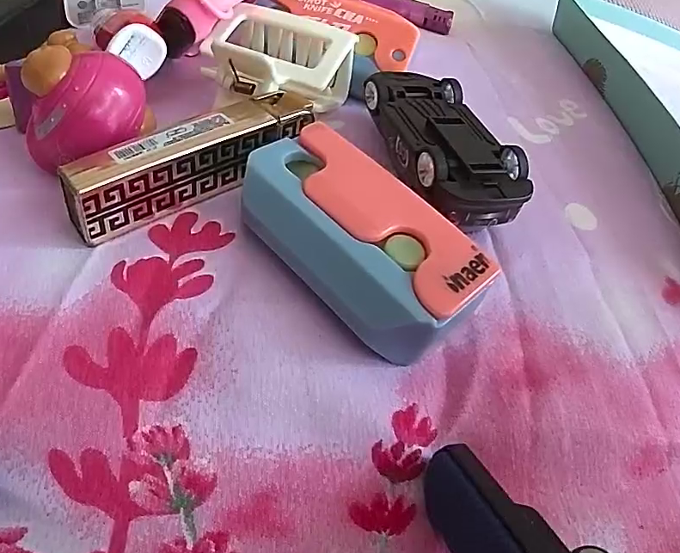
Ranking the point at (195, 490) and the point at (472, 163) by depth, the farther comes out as the point at (472, 163).
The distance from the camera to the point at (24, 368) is ten centimetres.
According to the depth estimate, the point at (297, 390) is twelve centimetres from the camera.
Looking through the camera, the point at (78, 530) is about eight centimetres away.
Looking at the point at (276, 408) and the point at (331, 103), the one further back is the point at (331, 103).
